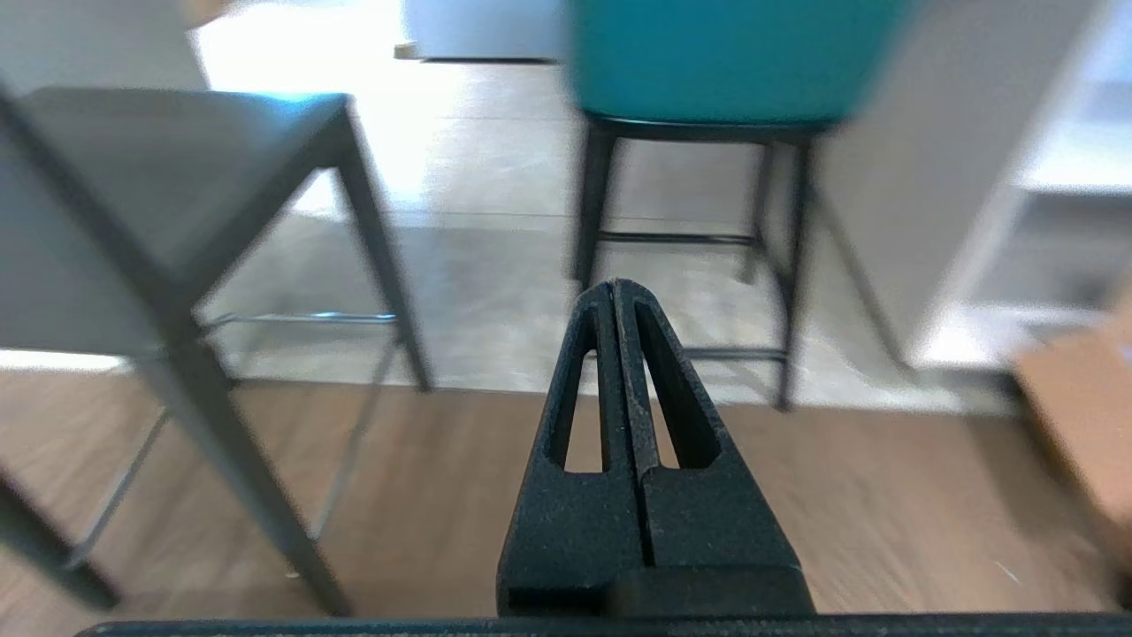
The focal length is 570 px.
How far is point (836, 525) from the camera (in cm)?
86.1
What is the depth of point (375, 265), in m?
0.840
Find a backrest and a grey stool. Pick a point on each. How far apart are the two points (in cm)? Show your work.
Backrest: pixel (677, 60), depth: about 61.1 cm
Grey stool: pixel (151, 175), depth: about 54.6 cm
Difference in the image plane: about 53.7 cm
Depth difference = 61.1 - 54.6 = 6.5 cm
Distance = sqrt(difference in the image plane^2 + depth difference^2) = sqrt(53.7^2 + 6.5^2) = 54.1 cm
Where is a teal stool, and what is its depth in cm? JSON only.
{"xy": [732, 72], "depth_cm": 61.9}
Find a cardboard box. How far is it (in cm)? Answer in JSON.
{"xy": [1074, 372], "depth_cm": 83.5}
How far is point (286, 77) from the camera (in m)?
2.148
